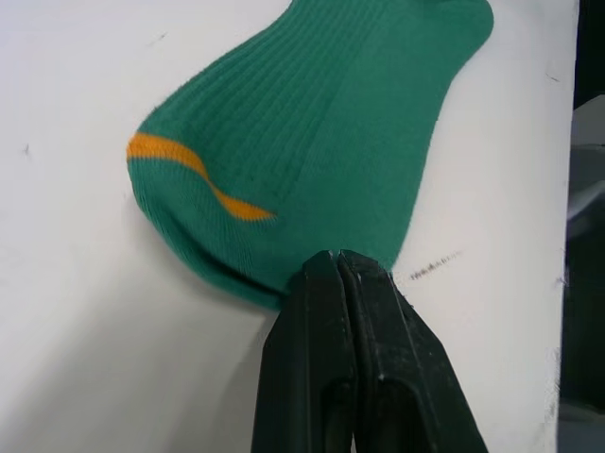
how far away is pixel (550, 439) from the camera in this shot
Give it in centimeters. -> It's about 10.1 centimeters away.
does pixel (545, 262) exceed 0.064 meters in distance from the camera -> yes
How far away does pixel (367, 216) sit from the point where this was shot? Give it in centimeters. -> 11.4 centimeters.
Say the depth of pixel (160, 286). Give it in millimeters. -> It's about 99 millimeters away.
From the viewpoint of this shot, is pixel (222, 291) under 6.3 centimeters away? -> no
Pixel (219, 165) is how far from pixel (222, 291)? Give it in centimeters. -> Estimated: 3.3 centimeters.
